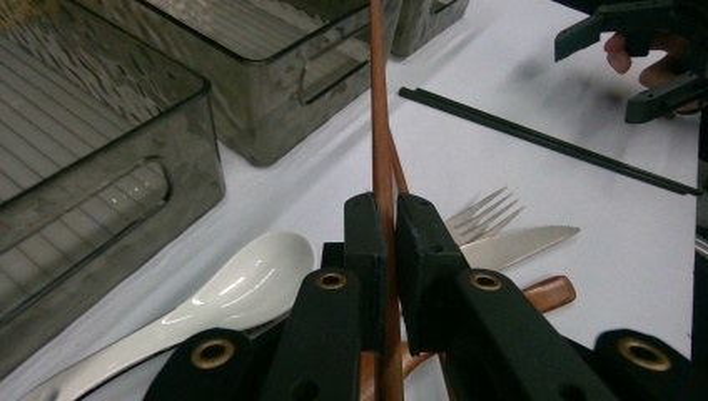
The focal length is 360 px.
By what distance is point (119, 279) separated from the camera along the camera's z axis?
0.172 metres

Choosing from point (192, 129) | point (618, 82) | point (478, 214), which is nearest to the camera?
point (192, 129)

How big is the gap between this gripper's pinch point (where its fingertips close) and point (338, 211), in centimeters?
10.9

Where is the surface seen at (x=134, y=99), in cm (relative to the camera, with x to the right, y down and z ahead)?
(-12.9, -5.9, 21.0)

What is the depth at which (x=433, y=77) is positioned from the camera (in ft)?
1.063

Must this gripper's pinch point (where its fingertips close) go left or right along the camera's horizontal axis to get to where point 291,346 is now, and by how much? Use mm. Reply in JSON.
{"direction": "left", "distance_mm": 19}

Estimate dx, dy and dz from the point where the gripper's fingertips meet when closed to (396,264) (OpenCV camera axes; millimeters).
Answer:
(2, 10, -16)

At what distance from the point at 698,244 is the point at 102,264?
37.9 centimetres

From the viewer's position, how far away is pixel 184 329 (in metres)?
0.156

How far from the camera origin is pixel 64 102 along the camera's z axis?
237 mm

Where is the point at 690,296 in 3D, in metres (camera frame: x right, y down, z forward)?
(0.210, 0.060, 0.225)

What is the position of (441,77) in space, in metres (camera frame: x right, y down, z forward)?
(0.079, -0.111, 0.327)

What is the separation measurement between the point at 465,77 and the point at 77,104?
0.305 metres

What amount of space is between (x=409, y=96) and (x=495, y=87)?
92mm

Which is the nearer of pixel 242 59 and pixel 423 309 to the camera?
pixel 423 309

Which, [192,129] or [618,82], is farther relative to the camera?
[618,82]

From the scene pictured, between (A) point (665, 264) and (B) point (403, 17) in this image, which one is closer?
(A) point (665, 264)

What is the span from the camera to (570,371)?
0.050 meters

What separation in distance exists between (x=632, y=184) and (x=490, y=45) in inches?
7.55

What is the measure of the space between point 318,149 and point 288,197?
0.152ft

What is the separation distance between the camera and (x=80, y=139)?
0.221m

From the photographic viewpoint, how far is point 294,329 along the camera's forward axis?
59 millimetres

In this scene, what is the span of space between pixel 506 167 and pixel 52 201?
0.858 feet

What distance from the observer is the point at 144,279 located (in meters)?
0.178

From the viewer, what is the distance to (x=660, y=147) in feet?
1.028

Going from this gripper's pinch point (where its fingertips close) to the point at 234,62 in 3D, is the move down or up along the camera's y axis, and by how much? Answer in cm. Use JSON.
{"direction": "up", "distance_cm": 7.4}

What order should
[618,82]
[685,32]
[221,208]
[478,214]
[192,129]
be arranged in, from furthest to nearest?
[618,82]
[685,32]
[478,214]
[221,208]
[192,129]
